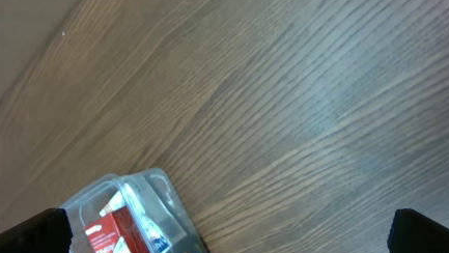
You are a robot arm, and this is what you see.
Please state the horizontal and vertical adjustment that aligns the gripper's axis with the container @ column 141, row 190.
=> Move the gripper 0.114m left and 0.221m down.
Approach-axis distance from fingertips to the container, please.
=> 0.290m more.
